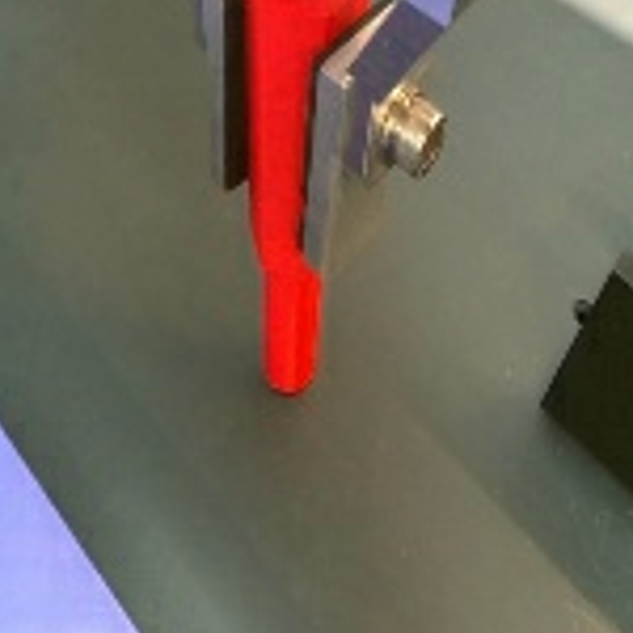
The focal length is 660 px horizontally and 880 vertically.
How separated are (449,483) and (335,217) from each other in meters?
0.08

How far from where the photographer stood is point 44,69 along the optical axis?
0.25 m

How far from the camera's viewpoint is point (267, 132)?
133 mm

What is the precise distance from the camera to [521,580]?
17.7 cm

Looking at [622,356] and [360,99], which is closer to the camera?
[360,99]

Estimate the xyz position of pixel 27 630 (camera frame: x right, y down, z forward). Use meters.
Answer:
(-0.050, 0.041, 0.110)

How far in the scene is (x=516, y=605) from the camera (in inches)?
6.84

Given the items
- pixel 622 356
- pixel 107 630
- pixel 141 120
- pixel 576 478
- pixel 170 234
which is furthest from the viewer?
pixel 141 120

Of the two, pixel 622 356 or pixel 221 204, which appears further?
pixel 221 204

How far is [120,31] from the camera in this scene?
261 millimetres

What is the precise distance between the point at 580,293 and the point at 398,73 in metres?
0.13

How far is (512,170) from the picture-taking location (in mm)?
241

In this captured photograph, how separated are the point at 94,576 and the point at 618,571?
0.14 m

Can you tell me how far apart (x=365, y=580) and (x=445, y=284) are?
0.08 metres

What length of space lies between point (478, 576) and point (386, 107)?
0.337 ft

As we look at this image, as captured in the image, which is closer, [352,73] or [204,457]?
[352,73]

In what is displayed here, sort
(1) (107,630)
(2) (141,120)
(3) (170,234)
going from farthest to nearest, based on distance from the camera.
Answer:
(2) (141,120), (3) (170,234), (1) (107,630)

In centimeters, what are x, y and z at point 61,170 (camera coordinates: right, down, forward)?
(-9.0, -3.9, 22.6)

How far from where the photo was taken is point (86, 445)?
18.3 cm

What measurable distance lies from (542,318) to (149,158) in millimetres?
138

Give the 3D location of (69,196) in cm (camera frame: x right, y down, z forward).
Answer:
(-8.5, -3.1, 22.2)

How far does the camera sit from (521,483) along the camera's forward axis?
0.19 m

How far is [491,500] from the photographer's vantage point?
0.19 meters
